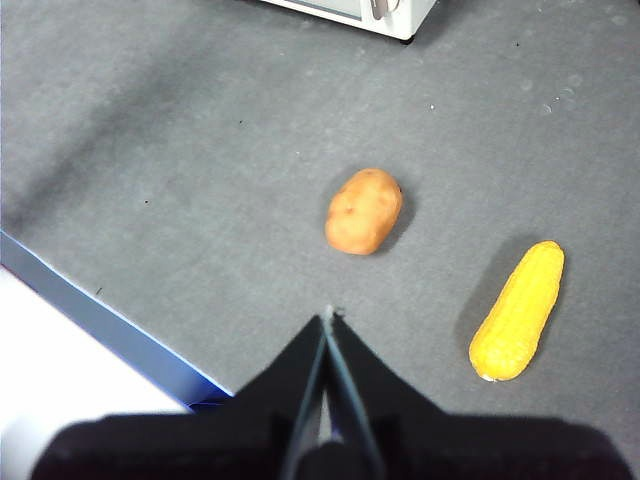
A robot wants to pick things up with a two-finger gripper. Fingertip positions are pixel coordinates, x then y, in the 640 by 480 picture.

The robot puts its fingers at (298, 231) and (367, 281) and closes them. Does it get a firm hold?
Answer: No

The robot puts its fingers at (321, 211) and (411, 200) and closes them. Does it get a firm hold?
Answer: Yes

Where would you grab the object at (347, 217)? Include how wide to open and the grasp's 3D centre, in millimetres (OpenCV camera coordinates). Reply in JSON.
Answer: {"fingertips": [[334, 189], [397, 241]], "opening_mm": 86, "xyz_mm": [36, -23, 438]}

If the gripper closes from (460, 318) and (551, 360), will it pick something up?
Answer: Yes

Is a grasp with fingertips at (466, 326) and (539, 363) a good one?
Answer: Yes

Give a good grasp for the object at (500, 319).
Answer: [[485, 293], [554, 331]]

